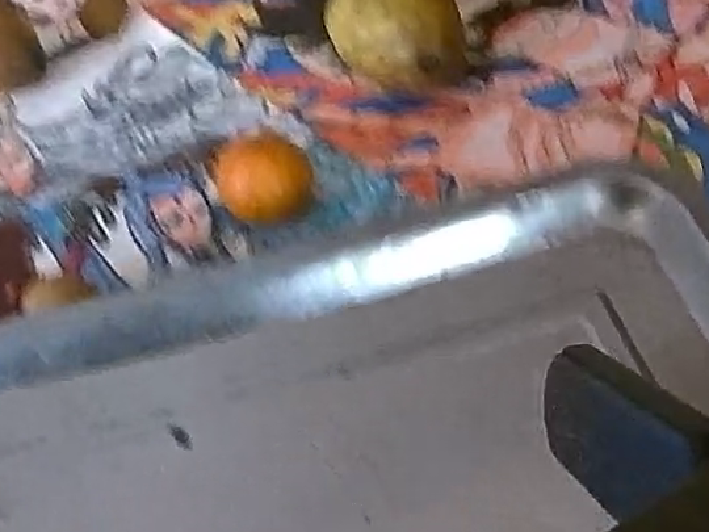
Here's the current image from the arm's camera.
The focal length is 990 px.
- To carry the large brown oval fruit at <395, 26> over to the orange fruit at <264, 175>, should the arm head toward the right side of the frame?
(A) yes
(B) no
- (B)
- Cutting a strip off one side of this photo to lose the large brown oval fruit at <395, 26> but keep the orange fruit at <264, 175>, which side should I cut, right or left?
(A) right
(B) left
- (A)
